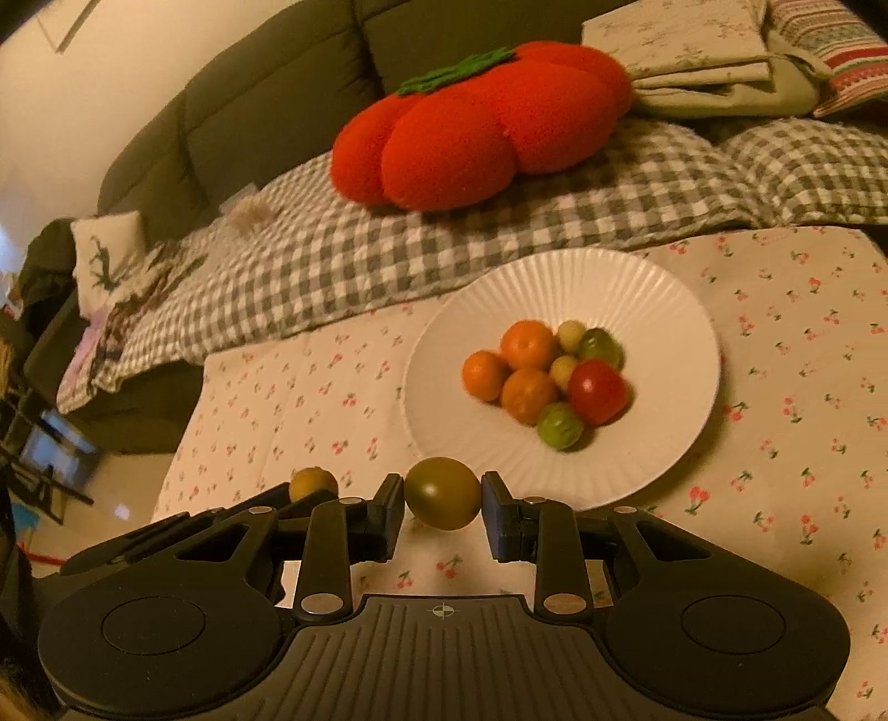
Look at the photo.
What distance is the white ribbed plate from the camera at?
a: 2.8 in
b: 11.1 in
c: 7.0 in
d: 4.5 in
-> b
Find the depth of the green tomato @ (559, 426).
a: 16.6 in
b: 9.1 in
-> b
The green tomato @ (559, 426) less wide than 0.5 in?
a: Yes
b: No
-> b
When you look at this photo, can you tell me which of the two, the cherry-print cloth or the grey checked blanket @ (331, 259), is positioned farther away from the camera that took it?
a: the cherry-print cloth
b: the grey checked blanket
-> b
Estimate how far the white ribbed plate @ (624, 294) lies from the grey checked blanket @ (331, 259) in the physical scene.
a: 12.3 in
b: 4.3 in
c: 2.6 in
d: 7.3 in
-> a
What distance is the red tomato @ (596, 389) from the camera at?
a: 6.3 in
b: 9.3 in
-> b
